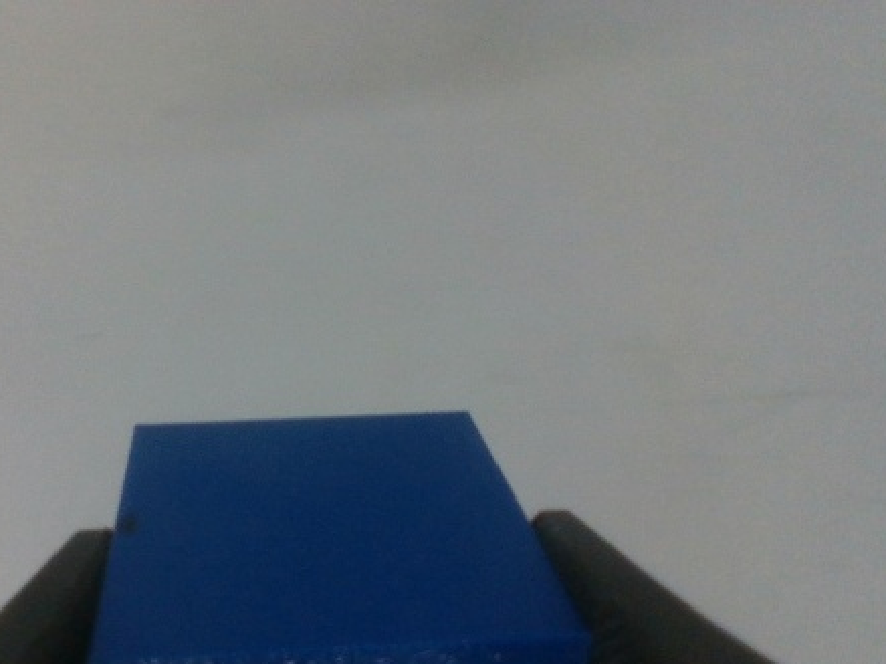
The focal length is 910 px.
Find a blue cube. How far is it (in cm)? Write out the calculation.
Location: (334, 594)
Endpoints: (107, 569), (551, 569)
Size in pixels = 551 - 107 = 444 px
Real size ~ 5.0 cm
Distance from the camera = focal length * real size / size in pixels = 910 * 5.0 / 444 = 10.2 cm
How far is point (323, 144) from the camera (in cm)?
21.4
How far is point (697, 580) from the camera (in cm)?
25.1
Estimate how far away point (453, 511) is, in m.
0.116
